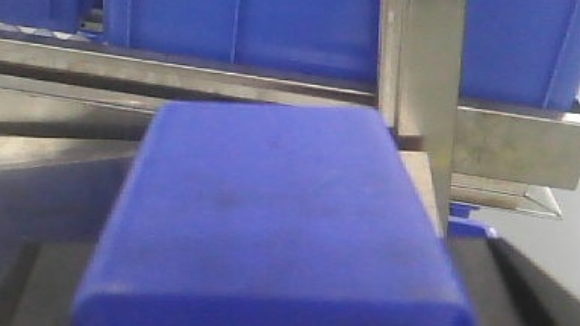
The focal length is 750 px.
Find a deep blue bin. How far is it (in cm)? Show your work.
Position in the image: (274, 323)
Edge pixels: (79, 289), (462, 289)
Size in pixels = 462 - 79 = 383 px
True size ≈ 3.9 cm
Distance = focal length · true size / size in pixels = 750 · 3.9 / 383 = 7.6 cm
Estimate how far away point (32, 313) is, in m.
0.091
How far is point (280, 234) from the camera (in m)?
0.088
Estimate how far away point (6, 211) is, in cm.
53.8
